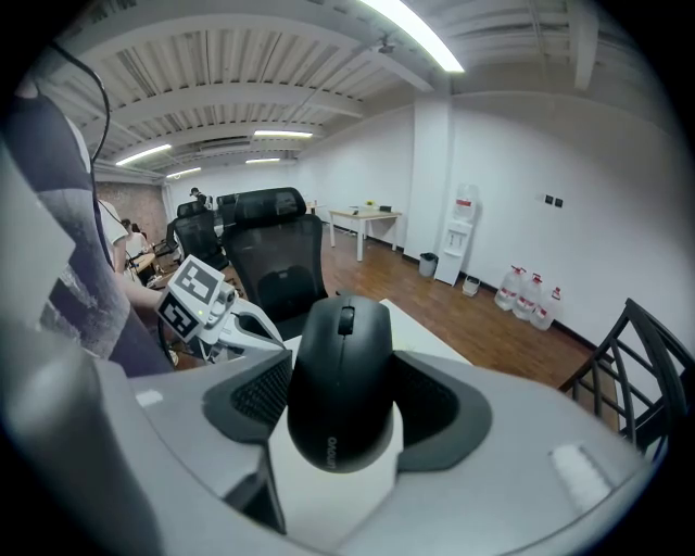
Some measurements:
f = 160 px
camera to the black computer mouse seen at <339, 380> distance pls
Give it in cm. 8.8 centimetres
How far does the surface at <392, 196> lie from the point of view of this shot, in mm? 2541 millimetres
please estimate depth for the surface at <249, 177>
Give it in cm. 441.9 centimetres
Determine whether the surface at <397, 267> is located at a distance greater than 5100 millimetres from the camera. No
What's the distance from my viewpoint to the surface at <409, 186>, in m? 2.231 metres
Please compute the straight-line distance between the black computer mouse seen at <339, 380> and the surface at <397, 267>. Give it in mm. 2388 millimetres
